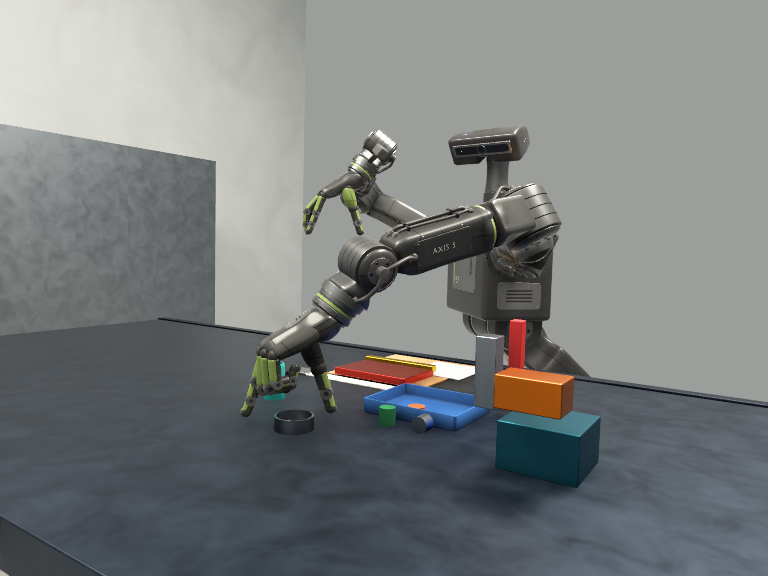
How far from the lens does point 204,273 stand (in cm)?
276.6

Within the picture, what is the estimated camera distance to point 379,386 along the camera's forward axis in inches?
38.79

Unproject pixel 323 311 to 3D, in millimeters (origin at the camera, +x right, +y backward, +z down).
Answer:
(-78, -746, 30)

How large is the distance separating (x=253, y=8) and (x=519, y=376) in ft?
12.173

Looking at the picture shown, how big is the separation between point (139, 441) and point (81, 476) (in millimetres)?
108

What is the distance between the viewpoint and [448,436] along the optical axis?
2.444ft

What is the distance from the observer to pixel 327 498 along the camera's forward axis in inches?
21.77

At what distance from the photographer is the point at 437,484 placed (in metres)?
0.593

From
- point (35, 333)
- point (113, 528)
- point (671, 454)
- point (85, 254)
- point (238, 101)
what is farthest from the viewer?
point (238, 101)

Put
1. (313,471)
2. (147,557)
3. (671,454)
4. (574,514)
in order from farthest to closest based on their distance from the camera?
(671,454), (313,471), (574,514), (147,557)

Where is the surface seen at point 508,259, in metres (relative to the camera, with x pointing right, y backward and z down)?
(0.257, -1.197, -0.059)

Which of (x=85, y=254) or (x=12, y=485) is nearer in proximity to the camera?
(x=12, y=485)

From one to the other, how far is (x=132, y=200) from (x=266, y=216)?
4.787 ft

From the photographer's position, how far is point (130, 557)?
441 mm

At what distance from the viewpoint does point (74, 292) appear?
2249 millimetres

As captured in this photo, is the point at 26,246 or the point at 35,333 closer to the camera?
the point at 35,333

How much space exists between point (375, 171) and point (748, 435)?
34.88 inches

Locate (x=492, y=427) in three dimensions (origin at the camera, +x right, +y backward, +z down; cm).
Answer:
(14.7, -78.8, 19.0)

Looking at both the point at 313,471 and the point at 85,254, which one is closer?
the point at 313,471

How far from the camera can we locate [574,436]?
59.0 cm

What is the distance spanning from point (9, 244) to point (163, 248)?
2.058 feet

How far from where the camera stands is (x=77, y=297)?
88.97 inches

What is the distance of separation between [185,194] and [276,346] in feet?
6.996
